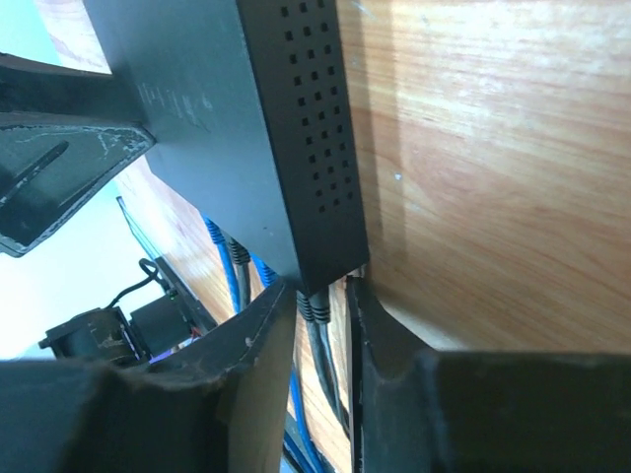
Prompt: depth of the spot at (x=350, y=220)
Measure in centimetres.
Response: 12.7

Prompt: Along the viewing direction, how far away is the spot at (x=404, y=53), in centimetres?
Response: 8.8

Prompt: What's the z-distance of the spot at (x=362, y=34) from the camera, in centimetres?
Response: 9.7

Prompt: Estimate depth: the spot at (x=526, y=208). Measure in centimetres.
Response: 8.0

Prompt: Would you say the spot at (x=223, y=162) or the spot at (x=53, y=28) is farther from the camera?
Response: spot at (x=53, y=28)

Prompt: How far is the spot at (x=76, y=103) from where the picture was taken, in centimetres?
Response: 21.8

